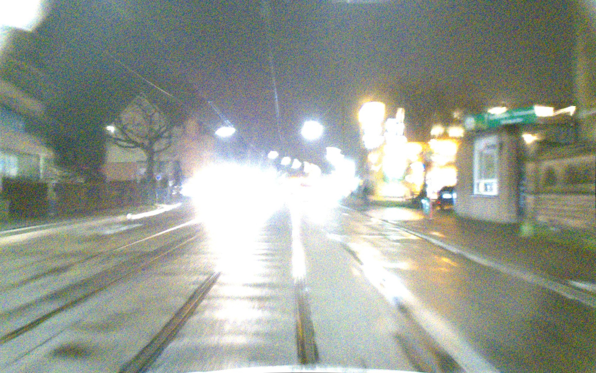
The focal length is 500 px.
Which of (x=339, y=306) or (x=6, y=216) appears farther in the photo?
(x=6, y=216)

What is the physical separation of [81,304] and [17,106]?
38.2 metres

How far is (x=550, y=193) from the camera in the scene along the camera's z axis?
511 inches

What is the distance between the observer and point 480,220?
2040cm

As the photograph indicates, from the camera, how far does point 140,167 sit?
6683 cm

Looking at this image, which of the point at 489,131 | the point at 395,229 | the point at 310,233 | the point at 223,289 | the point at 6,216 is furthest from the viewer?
the point at 6,216

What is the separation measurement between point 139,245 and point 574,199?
36.3ft

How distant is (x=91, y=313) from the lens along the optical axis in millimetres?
6266

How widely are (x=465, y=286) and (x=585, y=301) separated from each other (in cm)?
173

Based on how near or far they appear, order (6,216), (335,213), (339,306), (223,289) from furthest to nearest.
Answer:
(335,213), (6,216), (223,289), (339,306)

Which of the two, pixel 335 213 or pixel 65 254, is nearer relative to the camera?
pixel 65 254

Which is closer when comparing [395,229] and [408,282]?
[408,282]

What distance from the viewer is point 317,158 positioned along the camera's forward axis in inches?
2417

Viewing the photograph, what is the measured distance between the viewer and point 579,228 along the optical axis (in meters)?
11.8

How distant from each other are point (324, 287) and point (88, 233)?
498 inches

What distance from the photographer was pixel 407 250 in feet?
41.1

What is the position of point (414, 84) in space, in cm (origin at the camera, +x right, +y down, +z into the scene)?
(834, -705, 3749)

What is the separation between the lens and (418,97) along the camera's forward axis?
3407cm

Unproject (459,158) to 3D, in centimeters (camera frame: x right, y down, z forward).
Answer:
(729, -110, 2328)

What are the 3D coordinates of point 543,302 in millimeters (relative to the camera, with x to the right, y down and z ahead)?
(3442, 1618, 7162)

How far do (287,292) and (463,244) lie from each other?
22.7 ft

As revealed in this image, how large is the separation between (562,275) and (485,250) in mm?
3182

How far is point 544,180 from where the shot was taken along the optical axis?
529 inches
